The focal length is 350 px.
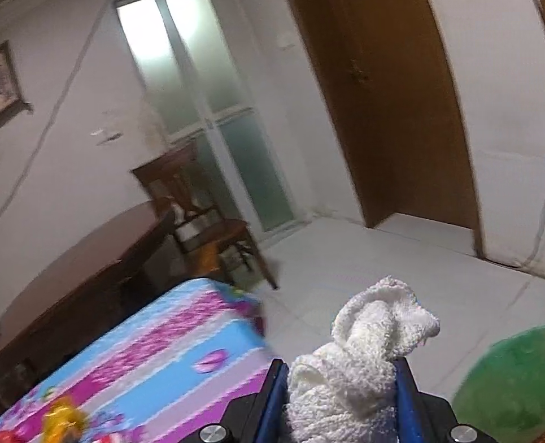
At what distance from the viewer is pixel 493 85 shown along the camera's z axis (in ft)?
2.884

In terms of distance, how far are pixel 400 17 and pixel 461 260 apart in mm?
1111

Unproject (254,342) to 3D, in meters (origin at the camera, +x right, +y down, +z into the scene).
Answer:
(-0.021, 0.126, 0.347)

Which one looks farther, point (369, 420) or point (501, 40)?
point (501, 40)

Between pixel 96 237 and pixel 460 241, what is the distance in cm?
174.9

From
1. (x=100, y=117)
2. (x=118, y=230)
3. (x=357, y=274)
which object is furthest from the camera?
(x=100, y=117)

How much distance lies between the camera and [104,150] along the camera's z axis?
1814 mm

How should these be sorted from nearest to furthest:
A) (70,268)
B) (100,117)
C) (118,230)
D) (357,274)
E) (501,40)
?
(501,40)
(70,268)
(118,230)
(357,274)
(100,117)

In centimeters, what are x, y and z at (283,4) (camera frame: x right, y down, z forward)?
(0.0, -117.4, 159.8)

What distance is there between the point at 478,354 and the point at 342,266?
87.9 centimetres

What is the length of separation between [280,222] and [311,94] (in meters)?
0.932

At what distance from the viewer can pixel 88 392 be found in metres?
0.388

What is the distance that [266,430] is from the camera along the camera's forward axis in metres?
0.077

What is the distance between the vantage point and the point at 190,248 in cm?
182.2

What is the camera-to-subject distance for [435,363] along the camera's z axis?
0.920 m

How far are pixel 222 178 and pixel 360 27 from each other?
122.2 centimetres

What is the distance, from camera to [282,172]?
2285 mm

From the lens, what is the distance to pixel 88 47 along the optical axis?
165.6cm

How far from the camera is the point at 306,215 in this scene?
7.815ft

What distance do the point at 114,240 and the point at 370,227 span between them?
4.446 feet

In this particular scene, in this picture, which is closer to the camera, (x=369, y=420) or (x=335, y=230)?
(x=369, y=420)

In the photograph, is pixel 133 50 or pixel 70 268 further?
pixel 133 50

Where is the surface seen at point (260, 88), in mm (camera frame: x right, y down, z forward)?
(-108, -863, 2126)
